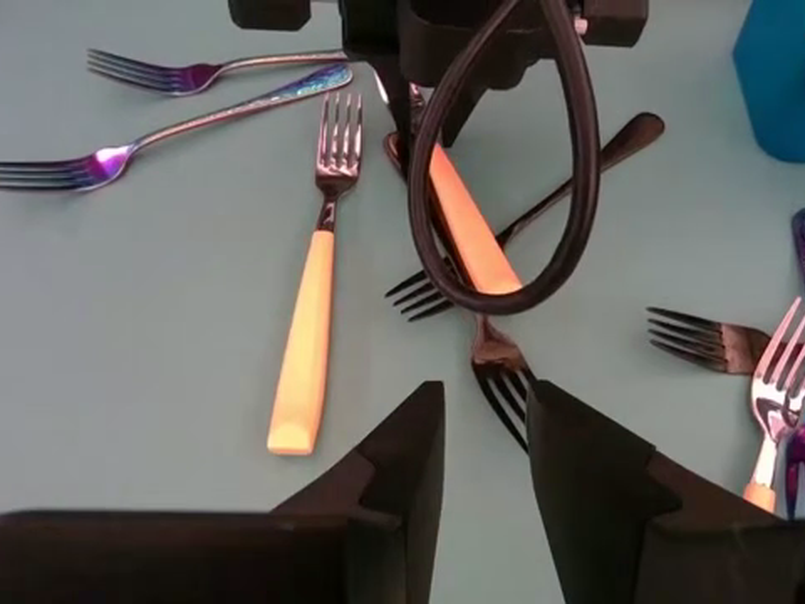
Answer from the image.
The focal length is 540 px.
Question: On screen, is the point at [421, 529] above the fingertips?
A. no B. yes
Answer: A

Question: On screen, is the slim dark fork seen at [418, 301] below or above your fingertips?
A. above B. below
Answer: A

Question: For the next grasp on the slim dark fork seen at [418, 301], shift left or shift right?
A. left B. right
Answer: A

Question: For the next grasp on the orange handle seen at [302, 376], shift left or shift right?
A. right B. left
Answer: B

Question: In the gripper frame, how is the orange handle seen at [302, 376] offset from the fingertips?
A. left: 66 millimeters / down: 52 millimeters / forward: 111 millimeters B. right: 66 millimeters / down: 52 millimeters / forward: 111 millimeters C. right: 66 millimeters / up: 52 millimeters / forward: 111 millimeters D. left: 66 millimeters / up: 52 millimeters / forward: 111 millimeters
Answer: A

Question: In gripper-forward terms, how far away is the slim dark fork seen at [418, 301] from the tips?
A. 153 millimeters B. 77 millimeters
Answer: A

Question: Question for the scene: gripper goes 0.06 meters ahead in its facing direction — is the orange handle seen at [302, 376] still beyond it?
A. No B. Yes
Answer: B

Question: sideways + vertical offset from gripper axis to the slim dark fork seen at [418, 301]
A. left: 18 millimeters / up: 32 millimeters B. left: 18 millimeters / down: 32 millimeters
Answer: B

